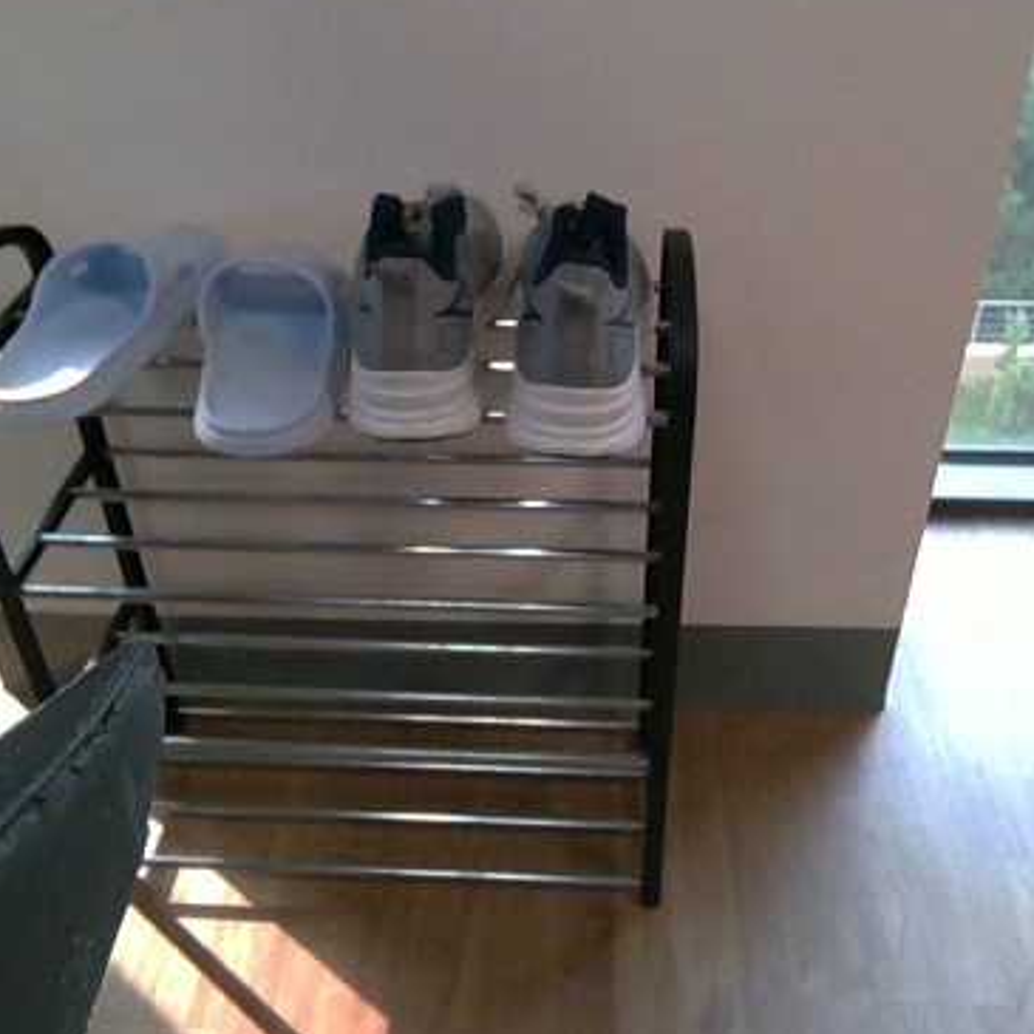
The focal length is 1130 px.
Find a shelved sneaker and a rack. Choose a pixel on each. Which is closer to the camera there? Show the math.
Shelved sneaker: pixel (432, 253), depth ≈ 67.5 cm
Rack: pixel (505, 740), depth ≈ 107.3 cm
Compare the depths: 67.5 < 107.3
Closer: shelved sneaker
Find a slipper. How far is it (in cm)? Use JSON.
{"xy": [109, 301], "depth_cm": 71.2}
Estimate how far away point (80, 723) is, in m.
0.086
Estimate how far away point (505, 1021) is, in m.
0.875
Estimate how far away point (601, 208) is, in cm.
67.5
